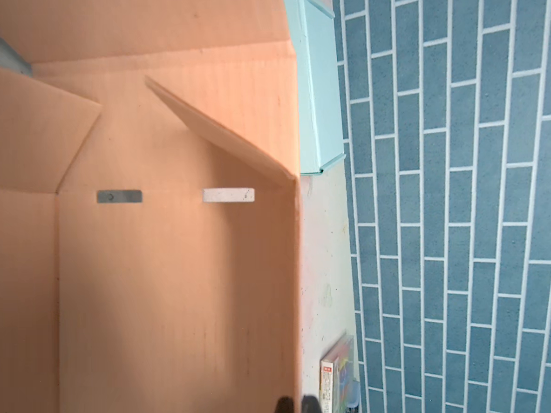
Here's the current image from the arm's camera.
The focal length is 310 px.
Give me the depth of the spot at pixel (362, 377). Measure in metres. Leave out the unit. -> 0.707
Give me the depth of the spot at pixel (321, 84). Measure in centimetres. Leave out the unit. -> 33.8
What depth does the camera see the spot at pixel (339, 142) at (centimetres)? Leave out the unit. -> 39.7
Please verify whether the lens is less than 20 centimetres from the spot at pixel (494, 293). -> no
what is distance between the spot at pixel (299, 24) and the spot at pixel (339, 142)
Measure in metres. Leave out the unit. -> 0.139
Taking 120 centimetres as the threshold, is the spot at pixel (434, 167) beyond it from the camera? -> no
